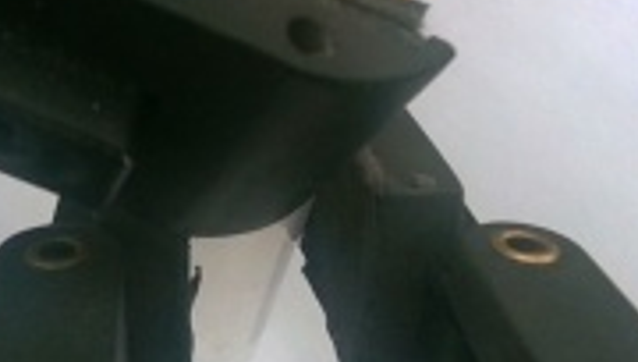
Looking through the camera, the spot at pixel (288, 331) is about 206 millimetres away.
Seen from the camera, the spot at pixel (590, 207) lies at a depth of 235 millimetres.
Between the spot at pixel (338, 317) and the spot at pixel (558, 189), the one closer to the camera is the spot at pixel (338, 317).
